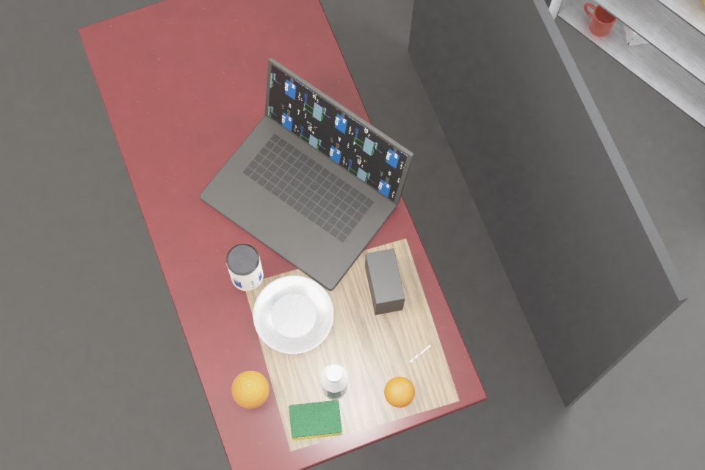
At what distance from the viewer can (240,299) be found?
240.5 cm

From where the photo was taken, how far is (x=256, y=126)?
2.51 m

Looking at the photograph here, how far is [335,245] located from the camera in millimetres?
2431

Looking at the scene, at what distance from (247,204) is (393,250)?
336mm

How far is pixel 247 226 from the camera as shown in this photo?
8.011ft

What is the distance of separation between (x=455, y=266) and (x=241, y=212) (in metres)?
0.89

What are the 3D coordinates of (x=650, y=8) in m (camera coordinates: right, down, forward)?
(0.814, -0.619, 3.203)

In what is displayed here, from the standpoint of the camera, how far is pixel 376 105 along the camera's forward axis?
3.32 metres

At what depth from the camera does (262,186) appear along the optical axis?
2470 mm

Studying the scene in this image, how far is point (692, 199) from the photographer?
323.9 cm

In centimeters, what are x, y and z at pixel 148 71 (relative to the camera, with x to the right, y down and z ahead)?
(-44.6, -35.7, 256.4)

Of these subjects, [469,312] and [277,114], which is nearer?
[277,114]

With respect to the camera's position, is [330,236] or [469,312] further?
[469,312]

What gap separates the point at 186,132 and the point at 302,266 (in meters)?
0.40

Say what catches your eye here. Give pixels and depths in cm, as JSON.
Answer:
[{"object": "sponge", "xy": [315, 420], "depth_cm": 228.9}, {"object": "plate", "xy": [293, 314], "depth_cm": 239.2}]

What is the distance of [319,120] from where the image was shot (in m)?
2.39

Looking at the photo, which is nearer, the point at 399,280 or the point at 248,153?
the point at 399,280

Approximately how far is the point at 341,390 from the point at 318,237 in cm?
34.4
